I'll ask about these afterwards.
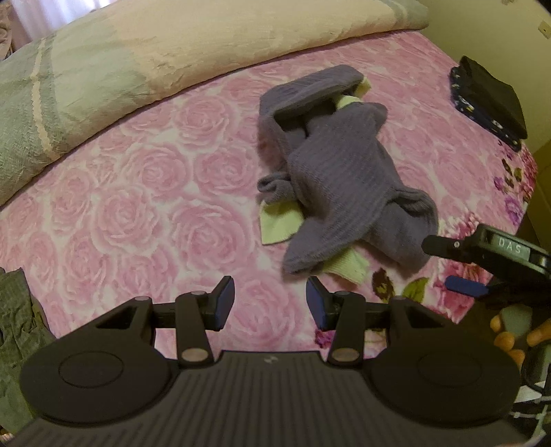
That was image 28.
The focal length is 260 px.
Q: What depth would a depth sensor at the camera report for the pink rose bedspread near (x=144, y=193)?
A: 425 mm
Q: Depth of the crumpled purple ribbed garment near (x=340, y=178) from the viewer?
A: 340 mm
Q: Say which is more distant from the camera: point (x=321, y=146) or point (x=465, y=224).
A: point (x=465, y=224)
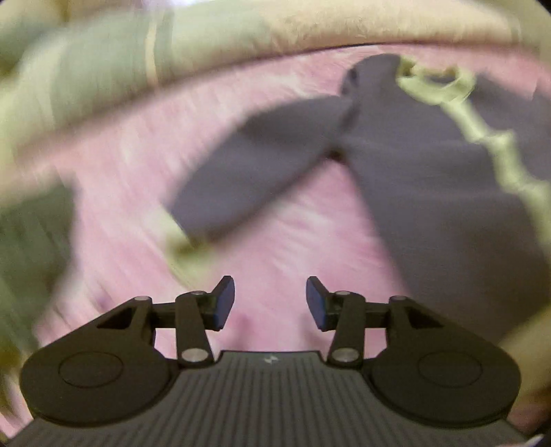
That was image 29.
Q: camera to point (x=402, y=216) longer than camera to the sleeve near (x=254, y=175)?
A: nope
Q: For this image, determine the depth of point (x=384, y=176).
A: 235 mm
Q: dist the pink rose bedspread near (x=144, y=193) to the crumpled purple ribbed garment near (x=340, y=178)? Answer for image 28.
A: 335 mm
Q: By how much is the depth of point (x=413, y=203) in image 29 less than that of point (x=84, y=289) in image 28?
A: 143 mm
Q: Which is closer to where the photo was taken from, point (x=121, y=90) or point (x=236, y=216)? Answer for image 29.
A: point (x=236, y=216)
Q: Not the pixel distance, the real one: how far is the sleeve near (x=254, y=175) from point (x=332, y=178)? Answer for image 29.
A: 79 mm
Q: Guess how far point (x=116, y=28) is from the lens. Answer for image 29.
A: 464 mm
